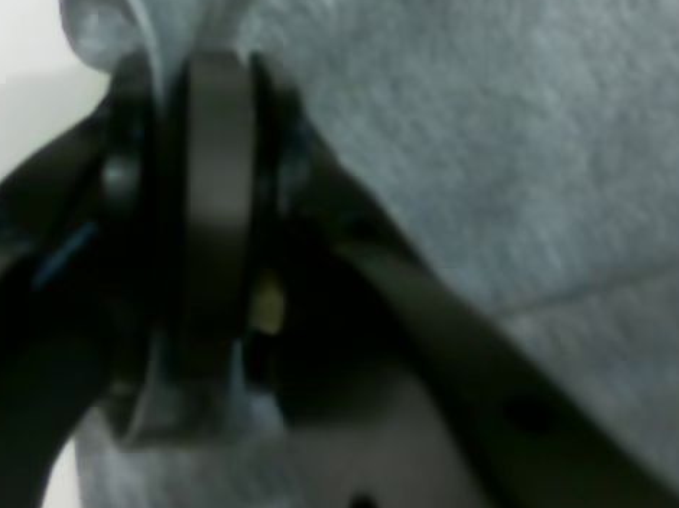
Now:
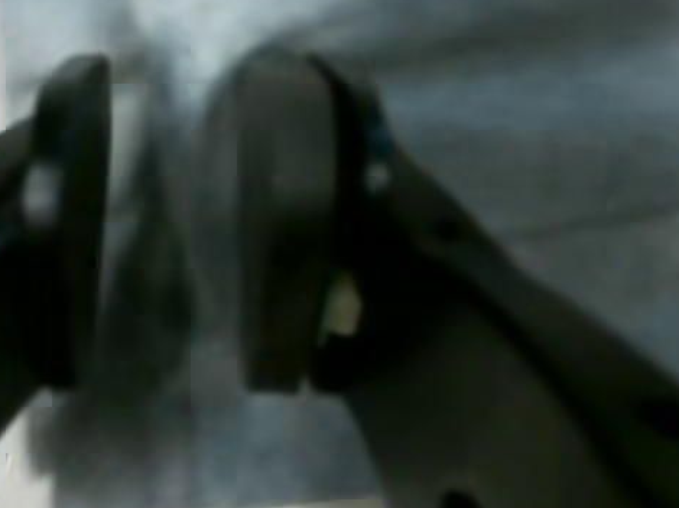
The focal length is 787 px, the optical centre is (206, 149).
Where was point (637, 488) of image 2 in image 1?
on the gripper
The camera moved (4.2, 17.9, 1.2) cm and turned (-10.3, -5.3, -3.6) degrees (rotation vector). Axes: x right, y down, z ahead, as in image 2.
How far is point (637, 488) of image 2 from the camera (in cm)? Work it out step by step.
In image 1: it moves with the camera, so can't triangulate
Depth ≈ 5.4 cm
